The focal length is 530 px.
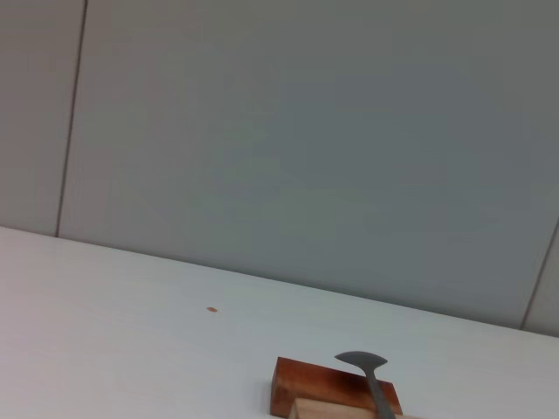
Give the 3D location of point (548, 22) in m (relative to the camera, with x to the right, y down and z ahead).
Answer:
(0.205, -0.142, 0.400)

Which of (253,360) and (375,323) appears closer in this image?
(253,360)

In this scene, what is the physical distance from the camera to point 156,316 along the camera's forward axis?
0.331m

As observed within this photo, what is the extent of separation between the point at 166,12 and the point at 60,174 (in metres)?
0.149

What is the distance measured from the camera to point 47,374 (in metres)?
0.247

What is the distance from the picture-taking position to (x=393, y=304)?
457mm

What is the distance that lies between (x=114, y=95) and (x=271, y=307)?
0.655 feet

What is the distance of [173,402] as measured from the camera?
24.5cm

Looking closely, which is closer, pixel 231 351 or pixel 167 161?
pixel 231 351

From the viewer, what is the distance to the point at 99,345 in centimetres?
28.2

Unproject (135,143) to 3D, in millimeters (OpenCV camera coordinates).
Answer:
(-108, -53, 418)

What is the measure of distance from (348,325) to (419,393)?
0.086 m

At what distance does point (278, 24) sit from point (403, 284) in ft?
0.768

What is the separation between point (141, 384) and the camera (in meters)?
0.254

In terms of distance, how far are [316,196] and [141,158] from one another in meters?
0.143

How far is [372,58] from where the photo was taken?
405 millimetres

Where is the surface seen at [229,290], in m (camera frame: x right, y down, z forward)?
(-0.033, 0.059, 0.400)

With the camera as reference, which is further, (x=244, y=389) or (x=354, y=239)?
(x=354, y=239)

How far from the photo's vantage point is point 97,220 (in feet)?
1.417

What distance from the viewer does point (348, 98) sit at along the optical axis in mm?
412

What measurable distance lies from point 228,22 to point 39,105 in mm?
156
